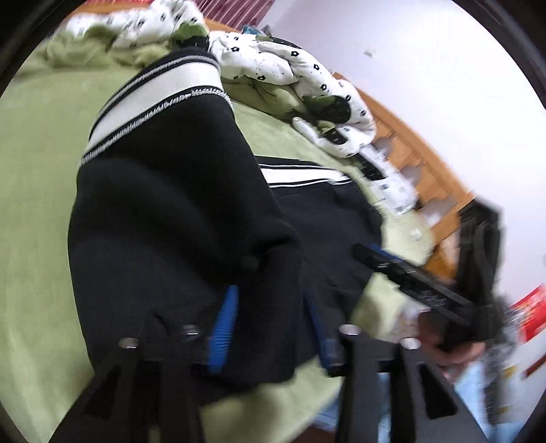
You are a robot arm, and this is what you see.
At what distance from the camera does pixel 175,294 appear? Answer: ~12.6 centimeters
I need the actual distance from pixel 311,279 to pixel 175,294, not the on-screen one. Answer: ~14.6 centimeters
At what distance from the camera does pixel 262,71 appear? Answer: ~49.4 centimeters
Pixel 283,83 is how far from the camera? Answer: ~57.7 centimeters
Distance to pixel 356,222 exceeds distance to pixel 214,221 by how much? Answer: ~22.5 centimeters
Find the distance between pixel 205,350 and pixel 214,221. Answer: ~9.6 centimeters
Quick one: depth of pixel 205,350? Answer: ~6.2 centimeters
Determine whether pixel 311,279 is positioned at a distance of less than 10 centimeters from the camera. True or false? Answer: false
